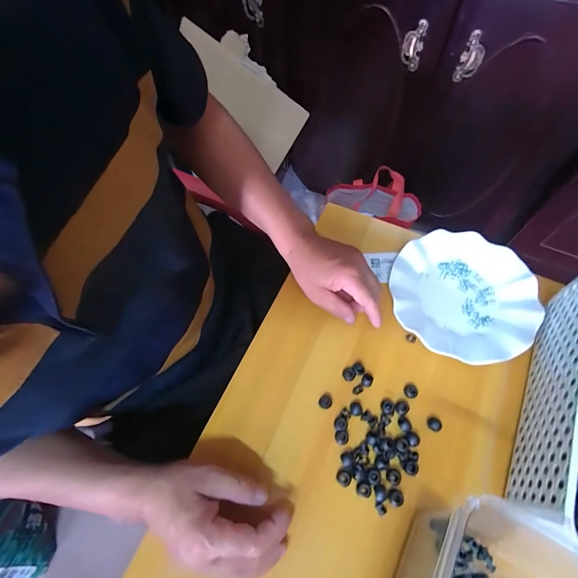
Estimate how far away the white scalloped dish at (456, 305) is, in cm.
42.5
